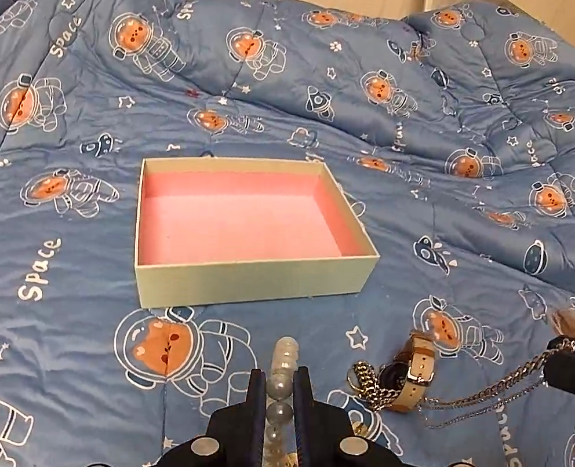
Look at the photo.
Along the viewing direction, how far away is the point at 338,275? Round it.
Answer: about 30 centimeters
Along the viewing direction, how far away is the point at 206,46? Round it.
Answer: about 51 centimeters
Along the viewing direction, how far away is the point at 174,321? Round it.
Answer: about 26 centimeters
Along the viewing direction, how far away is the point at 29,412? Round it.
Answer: about 16 centimeters
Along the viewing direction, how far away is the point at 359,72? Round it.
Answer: about 62 centimeters
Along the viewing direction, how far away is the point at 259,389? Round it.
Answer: about 10 centimeters
